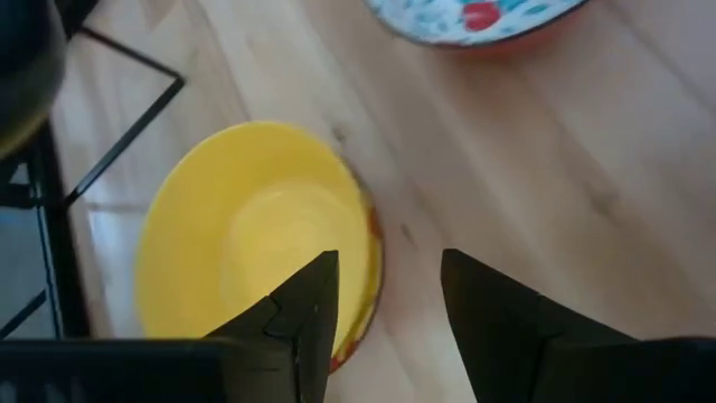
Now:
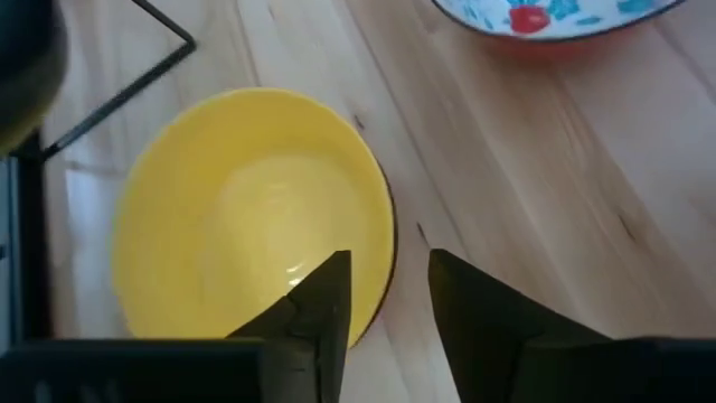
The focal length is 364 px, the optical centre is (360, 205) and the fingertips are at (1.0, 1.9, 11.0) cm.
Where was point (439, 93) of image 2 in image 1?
[408, 96]
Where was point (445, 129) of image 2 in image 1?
[418, 131]
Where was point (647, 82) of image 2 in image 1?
[601, 59]
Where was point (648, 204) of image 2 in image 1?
[613, 176]
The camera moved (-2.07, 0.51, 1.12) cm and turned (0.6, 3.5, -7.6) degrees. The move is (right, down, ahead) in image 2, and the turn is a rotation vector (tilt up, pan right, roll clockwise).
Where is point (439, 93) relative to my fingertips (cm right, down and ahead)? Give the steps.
Same point in image 1: (408, 96)
Lens distortion: small
With the camera's turn undone = (408, 96) rotated by (-0.6, -3.5, 7.6) degrees = (399, 107)
Shift in x = 399 - 439 = -40 px
Pixels from centre = 399 - 360 = 39 px
Depth = (focal length * move right - pixels from centre * move ahead) / shift = (364 * (-2.07) - 39 * 1.12) / (-40) = (-753.48 - 43.68) / (-40) = -797.16 / (-40) = 19.9 cm
Right of the camera = (x - centre x) * depth / focal length = (439 - 360) * 19.9 / 364 = 4.3 cm
Down from the camera = (y - centre y) * depth / focal length = (93 - 205) * 19.9 / 364 = -6.1 cm
Offset = (right, down, depth) - fingertips = (4.3, -6.1, 19.9) - (1.0, 1.9, 11.0) = (3.3, -8.0, 8.9) cm
Is that point where the fingertips would close? no
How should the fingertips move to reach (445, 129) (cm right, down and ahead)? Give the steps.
Same point in image 1: (418, 131)
Lens distortion: small
With the camera's turn undone = (418, 131) rotated by (-0.6, -3.5, 7.6) degrees = (404, 142)
Shift in x = 404 - 445 = -41 px
Pixels from centre = 404 - 360 = 44 px
Depth = (focal length * move right - pixels from centre * move ahead) / shift = (364 * (-2.07) - 44 * 1.12) / (-41) = (-753.48 - 49.28) / (-41) = -802.76 / (-41) = 19.6 cm
Right of the camera = (x - centre x) * depth / focal length = (445 - 360) * 19.6 / 364 = 4.6 cm
Down from the camera = (y - centre y) * depth / focal length = (129 - 205) * 19.6 / 364 = -4.1 cm
Offset = (right, down, depth) - fingertips = (4.6, -4.1, 19.6) - (1.0, 1.9, 11.0) = (3.6, -6.0, 8.6) cm
Is that point where the fingertips would close? no
